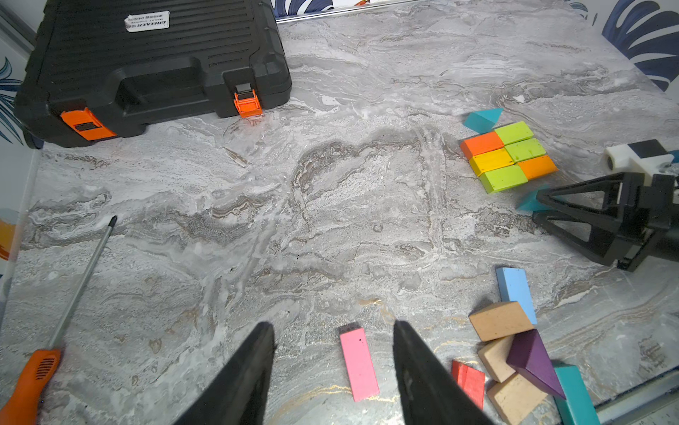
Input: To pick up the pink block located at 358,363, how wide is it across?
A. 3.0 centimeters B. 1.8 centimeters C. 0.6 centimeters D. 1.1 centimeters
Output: A. 3.0 centimeters
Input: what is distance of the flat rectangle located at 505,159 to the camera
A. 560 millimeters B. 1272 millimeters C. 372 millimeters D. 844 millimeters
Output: C. 372 millimeters
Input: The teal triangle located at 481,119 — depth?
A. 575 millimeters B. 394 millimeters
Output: B. 394 millimeters
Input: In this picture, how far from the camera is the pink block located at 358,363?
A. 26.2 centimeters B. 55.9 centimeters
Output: A. 26.2 centimeters
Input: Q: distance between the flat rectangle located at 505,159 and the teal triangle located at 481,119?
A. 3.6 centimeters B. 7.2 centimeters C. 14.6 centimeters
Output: B. 7.2 centimeters
